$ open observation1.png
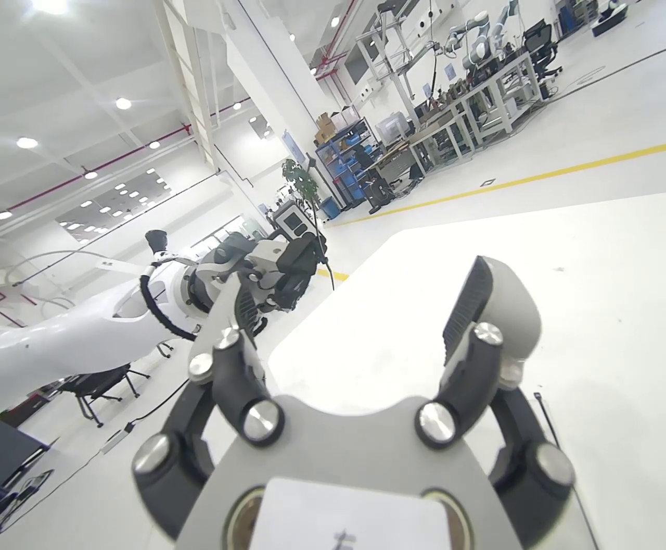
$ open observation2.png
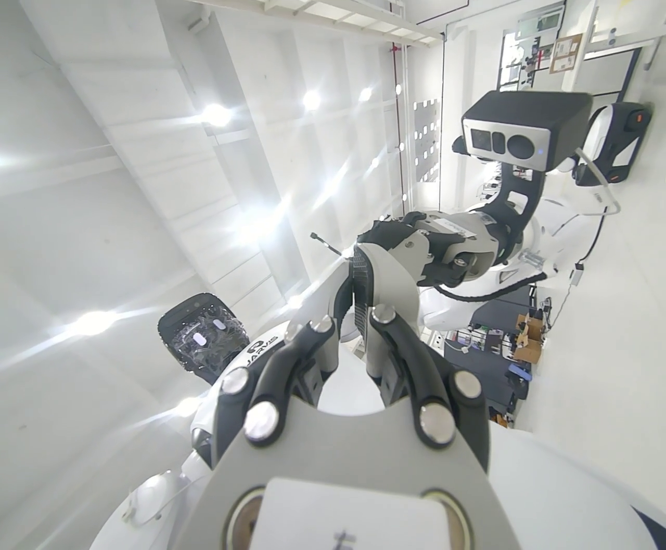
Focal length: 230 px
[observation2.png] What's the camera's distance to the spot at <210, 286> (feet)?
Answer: About 14 feet
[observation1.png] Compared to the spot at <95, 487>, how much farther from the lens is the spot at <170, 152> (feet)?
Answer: About 14 feet
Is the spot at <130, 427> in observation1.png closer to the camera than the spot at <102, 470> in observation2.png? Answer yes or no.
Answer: Yes
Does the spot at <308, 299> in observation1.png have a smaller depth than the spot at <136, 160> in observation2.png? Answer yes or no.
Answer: Yes
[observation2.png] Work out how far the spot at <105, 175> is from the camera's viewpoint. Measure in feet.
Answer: About 10 feet
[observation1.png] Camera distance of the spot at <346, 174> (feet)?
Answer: About 15 feet
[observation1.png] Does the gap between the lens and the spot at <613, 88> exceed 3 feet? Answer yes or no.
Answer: Yes
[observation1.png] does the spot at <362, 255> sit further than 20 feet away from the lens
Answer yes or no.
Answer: No
